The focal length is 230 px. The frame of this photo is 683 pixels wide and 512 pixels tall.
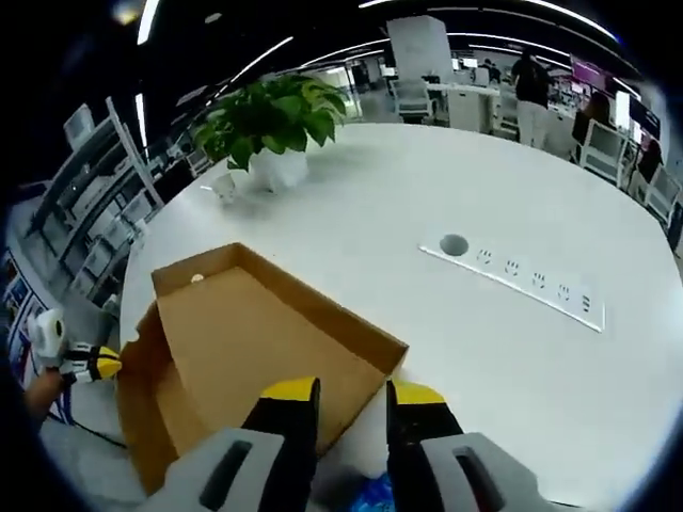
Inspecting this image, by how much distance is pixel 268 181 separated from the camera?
20.42 inches

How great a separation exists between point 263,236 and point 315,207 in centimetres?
11.8

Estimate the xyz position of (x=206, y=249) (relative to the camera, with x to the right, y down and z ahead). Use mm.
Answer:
(-343, -58, 453)

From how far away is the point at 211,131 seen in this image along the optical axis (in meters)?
0.377

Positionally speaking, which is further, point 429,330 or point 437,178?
point 437,178

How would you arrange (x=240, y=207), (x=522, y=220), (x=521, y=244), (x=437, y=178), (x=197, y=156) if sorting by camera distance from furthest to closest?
1. (x=197, y=156)
2. (x=240, y=207)
3. (x=437, y=178)
4. (x=522, y=220)
5. (x=521, y=244)

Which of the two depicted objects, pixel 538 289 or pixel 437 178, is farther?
pixel 437 178

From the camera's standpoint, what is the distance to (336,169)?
1.764 ft

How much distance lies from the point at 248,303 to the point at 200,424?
0.588 ft

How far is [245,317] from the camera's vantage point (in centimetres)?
23.9

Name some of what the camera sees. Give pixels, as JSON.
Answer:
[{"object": "blue packet", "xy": [374, 497]}]

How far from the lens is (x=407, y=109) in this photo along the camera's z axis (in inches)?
91.58

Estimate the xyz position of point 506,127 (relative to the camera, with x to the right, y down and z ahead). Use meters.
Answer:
(1.799, -1.707, 1.751)

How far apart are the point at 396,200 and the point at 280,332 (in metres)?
0.296

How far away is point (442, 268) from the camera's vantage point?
0.269m

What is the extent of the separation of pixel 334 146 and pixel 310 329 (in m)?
0.672

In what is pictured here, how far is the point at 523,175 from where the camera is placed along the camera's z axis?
369 mm

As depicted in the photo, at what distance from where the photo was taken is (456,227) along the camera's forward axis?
0.309m
